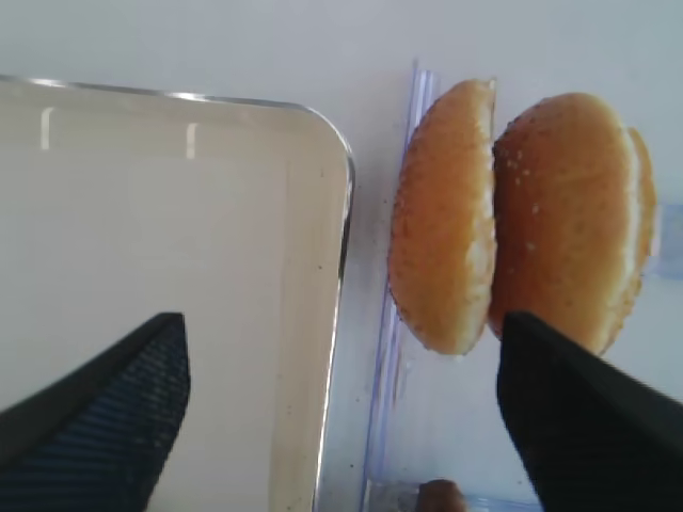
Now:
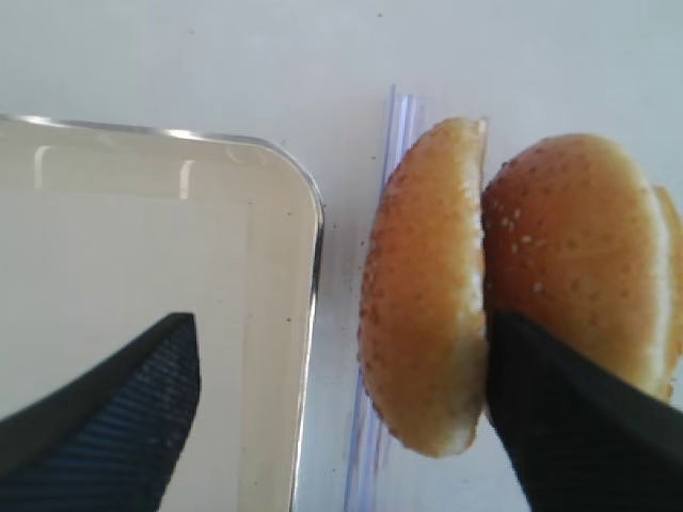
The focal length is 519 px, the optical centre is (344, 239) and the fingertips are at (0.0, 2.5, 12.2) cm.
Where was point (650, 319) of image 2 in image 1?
[623, 225]
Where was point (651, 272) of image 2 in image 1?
[624, 189]
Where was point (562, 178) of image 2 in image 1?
[557, 124]
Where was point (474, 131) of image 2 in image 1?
[485, 88]
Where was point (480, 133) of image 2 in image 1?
[491, 90]
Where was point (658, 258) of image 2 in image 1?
[631, 178]
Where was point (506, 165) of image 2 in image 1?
[511, 123]
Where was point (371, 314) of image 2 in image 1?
[402, 230]
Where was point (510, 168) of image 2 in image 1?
[515, 123]
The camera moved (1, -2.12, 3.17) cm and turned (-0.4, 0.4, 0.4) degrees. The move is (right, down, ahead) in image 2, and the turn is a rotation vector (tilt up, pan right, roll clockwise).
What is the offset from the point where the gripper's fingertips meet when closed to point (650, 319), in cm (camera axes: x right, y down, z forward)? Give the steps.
Same point in image 1: (623, 225)
Lens distortion: small
Corrected for the turn = (623, 225) rotated by (0.4, -0.4, -0.4) degrees = (618, 220)
Disparity in y = 220 − 319 = -99 px
Pixels from centre = 220 − 239 = -19 px
Depth = (focal length × move down − pixels from centre × move ahead) / disparity = (519 × (-2.12) − (-19) × 3.17) / (-99) = (-1100.28 − (-60.23)) / (-99) = -1040.05 / (-99) = 10.5 cm
Right of the camera = (x − centre x) × depth / focal length = (650 − 344) × 10.5 / 519 = 6.2 cm
Down from the camera = (y − centre y) × depth / focal length = (319 − 239) × 10.5 / 519 = 1.6 cm
Offset = (right, down, depth) − fingertips = (6.2, 1.6, 10.5) − (0.0, 2.5, 12.2) = (6.2, -0.9, -1.7) cm
Would closing now pinch that exact spot? no
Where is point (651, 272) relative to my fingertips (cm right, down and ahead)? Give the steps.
Same point in image 1: (624, 189)
Lens distortion: small
Corrected for the turn = (624, 189) rotated by (0.4, -0.4, -0.4) degrees = (619, 184)
Disparity in y = 184 − 272 = -88 px
Pixels from centre = 184 − 239 = -55 px
Depth = (focal length × move down − pixels from centre × move ahead) / disparity = (519 × (-2.12) − (-55) × 3.17) / (-88) = (-1100.28 − (-174.35)) / (-88) = -925.93 / (-88) = 10.5 cm
Right of the camera = (x − centre x) × depth / focal length = (651 − 344) × 10.5 / 519 = 6.2 cm
Down from the camera = (y − centre y) × depth / focal length = (272 − 239) × 10.5 / 519 = 0.7 cm
Offset = (right, down, depth) − fingertips = (6.2, 0.7, 10.5) − (0.0, 2.5, 12.2) = (6.2, -1.8, -1.7) cm
Would closing now pinch that exact spot? no
